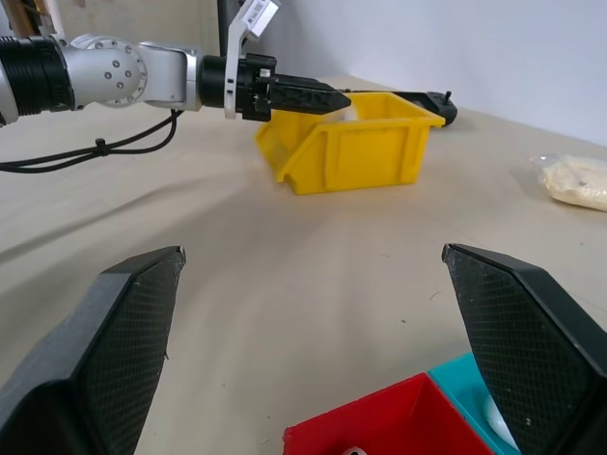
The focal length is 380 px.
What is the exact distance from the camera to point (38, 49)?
27.2cm

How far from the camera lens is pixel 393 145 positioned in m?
0.388

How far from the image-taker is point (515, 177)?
466 millimetres

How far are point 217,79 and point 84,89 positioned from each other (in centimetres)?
10.8

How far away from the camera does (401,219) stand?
362 millimetres

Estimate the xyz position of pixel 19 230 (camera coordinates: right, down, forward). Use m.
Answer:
(-0.238, 0.003, 0.311)

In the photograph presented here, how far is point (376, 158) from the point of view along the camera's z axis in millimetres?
392

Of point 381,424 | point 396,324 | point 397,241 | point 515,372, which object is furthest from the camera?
point 397,241

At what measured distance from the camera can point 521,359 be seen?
7.1 centimetres

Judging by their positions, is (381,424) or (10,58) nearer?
(381,424)

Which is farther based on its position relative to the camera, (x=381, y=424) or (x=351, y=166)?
(x=351, y=166)

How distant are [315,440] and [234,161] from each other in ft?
1.150

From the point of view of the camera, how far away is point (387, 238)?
0.332 meters

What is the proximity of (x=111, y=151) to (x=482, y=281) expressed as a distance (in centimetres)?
43.7

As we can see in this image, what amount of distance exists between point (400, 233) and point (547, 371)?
0.281m

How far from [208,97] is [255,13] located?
8.3 centimetres

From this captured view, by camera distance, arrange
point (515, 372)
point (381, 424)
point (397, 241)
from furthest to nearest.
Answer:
point (397, 241)
point (381, 424)
point (515, 372)

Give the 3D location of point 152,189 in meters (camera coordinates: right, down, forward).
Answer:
(-0.153, -0.039, 0.384)

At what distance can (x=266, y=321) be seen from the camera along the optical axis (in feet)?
0.789

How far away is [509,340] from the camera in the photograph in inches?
2.94

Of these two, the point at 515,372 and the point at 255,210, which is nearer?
the point at 515,372

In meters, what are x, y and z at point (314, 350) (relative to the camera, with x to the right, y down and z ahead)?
(0.006, 0.073, 0.224)

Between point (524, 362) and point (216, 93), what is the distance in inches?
13.07
